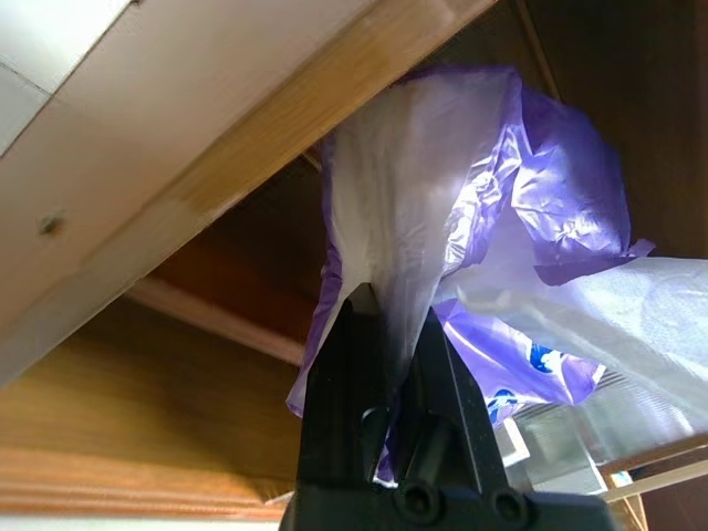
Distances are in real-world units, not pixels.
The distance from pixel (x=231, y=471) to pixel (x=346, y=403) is 0.227 metres.
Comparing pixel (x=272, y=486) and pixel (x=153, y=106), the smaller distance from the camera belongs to pixel (x=153, y=106).
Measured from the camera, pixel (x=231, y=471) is 0.259 metres away.
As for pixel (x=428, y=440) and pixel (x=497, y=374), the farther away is pixel (x=497, y=374).
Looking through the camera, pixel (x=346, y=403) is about 0.069 metres away.
